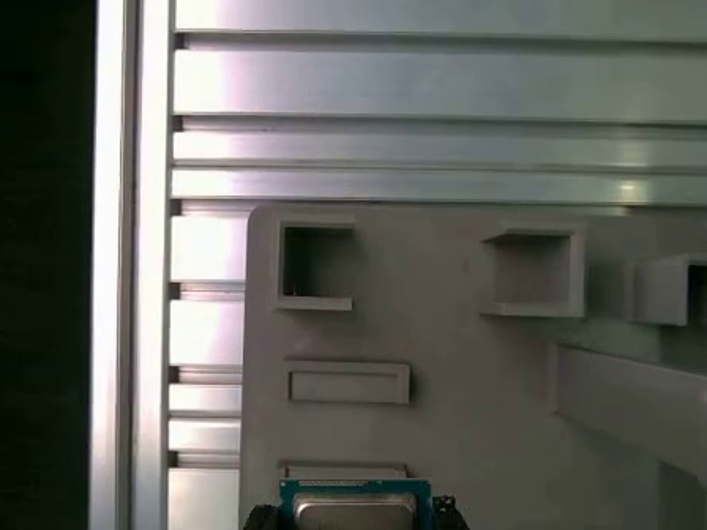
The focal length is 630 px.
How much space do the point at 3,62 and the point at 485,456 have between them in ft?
3.87

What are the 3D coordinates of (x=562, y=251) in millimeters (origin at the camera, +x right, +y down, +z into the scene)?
(87, -5, 266)

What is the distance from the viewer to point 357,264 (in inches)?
11.44

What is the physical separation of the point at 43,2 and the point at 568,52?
1.12 meters

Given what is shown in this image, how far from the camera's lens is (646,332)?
0.974 ft

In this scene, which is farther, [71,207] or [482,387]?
[71,207]

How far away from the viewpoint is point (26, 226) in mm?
1106

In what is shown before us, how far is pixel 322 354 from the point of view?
0.29 m

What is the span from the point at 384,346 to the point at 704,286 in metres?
0.14

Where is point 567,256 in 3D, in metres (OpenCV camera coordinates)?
(0.087, -0.003, 0.261)

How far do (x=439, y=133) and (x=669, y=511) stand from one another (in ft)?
0.68

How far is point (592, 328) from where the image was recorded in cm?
29.5

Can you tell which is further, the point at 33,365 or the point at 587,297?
the point at 33,365

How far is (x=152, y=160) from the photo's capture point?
29.3cm

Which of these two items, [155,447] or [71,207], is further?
[71,207]

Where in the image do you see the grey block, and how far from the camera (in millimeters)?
(477, 404), 290 millimeters

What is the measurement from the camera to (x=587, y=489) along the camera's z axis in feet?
0.96

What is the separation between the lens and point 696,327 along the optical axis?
299 mm
